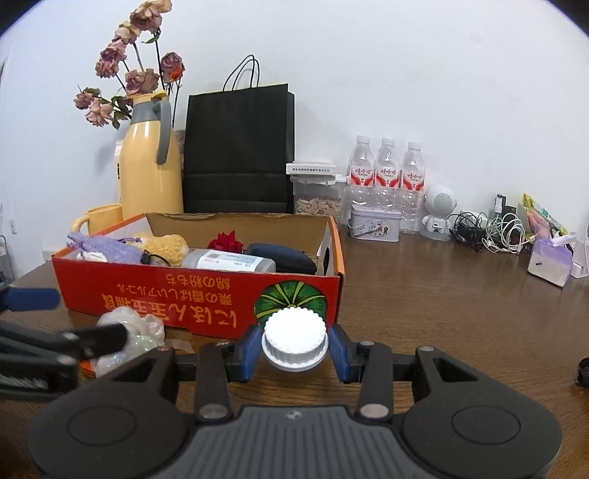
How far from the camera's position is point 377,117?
581 millimetres

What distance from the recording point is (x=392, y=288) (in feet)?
1.14

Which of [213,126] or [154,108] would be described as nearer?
[154,108]

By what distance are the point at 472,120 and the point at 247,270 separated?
2.318 feet

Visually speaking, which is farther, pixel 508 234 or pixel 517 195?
pixel 517 195

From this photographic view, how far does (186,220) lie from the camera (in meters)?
0.43

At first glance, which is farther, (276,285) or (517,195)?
(517,195)

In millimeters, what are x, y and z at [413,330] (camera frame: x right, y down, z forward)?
(121, 66, 259)

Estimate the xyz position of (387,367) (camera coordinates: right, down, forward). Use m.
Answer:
(0.029, 0.032, 0.079)

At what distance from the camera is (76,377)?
0.09 metres

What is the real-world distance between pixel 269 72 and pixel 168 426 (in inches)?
29.30

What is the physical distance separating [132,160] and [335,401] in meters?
0.53

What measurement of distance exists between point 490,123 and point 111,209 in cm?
95.6

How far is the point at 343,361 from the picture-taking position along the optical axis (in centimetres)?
10.1

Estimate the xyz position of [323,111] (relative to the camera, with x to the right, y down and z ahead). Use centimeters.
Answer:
(7.0, -38.0, 59.6)

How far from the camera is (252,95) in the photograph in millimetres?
506

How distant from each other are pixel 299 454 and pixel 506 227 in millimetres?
727

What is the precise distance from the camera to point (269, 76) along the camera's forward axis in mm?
575

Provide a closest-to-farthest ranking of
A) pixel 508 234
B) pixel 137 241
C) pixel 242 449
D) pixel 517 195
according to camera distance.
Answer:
pixel 242 449 → pixel 137 241 → pixel 508 234 → pixel 517 195

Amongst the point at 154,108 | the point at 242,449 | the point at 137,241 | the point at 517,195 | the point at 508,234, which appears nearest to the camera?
the point at 242,449

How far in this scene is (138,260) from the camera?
0.982ft

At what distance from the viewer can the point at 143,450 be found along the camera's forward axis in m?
0.04

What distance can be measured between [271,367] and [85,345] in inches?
5.62
